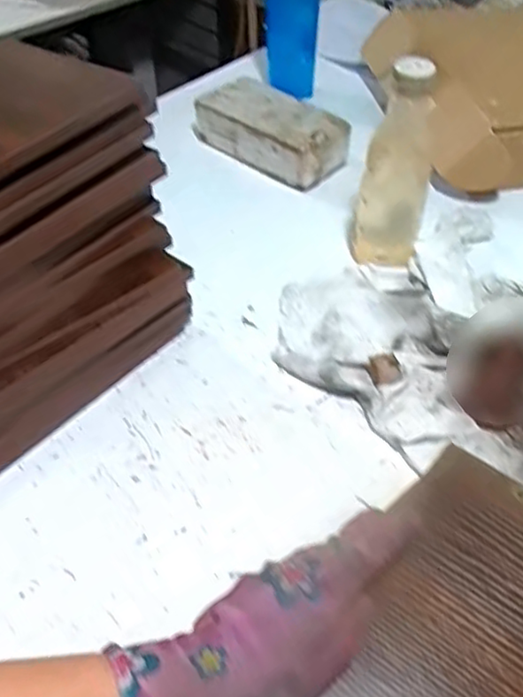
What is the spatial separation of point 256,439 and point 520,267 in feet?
1.798

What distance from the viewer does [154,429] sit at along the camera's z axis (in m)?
0.603

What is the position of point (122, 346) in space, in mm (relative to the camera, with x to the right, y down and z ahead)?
(-131, -1, 618)

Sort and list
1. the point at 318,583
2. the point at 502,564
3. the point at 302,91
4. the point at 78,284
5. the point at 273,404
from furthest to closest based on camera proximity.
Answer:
1. the point at 302,91
2. the point at 273,404
3. the point at 78,284
4. the point at 502,564
5. the point at 318,583

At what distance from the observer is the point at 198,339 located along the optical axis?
0.694 meters

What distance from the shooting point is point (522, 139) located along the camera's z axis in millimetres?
819

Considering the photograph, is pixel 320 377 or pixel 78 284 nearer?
pixel 78 284

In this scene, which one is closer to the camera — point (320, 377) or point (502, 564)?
point (502, 564)

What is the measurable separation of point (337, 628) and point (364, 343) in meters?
0.354

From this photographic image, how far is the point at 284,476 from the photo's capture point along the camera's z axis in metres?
0.566

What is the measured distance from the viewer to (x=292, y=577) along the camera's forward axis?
0.363m

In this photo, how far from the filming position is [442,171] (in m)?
0.837

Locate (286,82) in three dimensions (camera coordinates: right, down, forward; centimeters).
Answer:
(4.0, -41.7, 104.2)

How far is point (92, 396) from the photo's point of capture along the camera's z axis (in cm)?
61.8

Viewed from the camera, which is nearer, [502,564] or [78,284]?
[502,564]

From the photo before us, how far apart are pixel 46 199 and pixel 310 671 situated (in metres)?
0.367

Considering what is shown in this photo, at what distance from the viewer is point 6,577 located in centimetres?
49.8

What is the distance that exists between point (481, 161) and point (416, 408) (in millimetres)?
396

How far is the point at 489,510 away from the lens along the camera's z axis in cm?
42.5

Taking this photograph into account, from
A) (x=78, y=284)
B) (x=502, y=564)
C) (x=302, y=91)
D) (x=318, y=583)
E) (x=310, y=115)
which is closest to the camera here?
(x=318, y=583)

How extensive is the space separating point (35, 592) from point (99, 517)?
7.2 cm

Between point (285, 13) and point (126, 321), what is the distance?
602 millimetres

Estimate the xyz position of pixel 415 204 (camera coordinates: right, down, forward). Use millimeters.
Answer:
(168, -157, 709)
